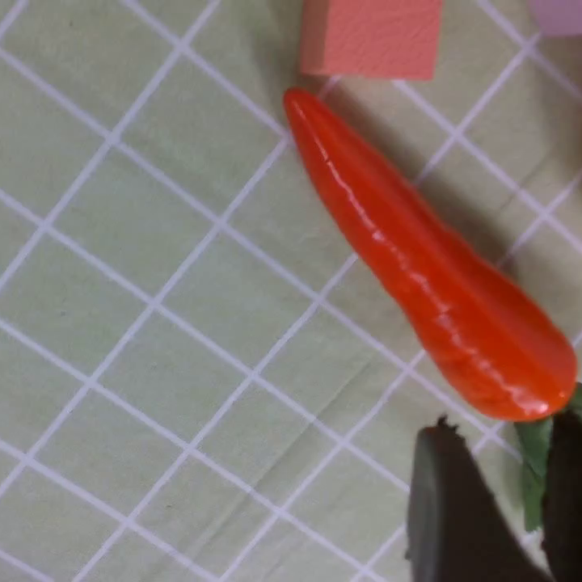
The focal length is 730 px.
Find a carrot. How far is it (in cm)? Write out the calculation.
Pixel: (430, 267)
Endpoints: (297, 149), (559, 410)
Size in pixels = √((559 − 297)² + (410 − 149)²) = 370 px
Physical size ≈ 12.8 cm
Depth = focal length × physical size ÷ size in pixels = 730 × 12.8 ÷ 370 = 25.3 cm
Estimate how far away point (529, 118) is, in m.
0.279
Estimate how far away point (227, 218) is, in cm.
27.0
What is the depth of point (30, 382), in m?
0.274
